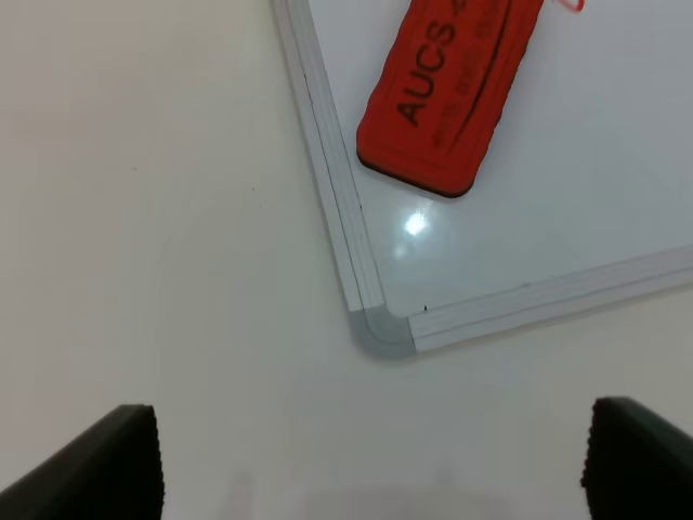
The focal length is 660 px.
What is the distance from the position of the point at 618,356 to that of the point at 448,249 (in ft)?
0.29

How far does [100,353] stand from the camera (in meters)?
0.31

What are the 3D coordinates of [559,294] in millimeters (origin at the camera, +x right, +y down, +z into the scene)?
(97, 17, 300)

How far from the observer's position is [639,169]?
1.015ft

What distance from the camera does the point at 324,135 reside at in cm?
32.2

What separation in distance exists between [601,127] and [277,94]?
0.16m

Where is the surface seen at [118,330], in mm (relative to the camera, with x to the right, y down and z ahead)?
(-105, 35, 307)

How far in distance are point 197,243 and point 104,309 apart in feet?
0.17

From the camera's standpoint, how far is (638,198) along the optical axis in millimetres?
307

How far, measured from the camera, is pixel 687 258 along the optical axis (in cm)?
30.1

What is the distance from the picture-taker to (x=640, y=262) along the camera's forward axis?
0.987 ft

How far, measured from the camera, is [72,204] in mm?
318

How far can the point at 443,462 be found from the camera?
293 millimetres

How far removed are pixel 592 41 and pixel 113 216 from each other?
0.25 metres

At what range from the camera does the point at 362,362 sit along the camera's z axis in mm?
300

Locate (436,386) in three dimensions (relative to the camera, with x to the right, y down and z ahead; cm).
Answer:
(4.1, 5.9, 29.7)

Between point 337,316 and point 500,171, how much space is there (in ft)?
0.34
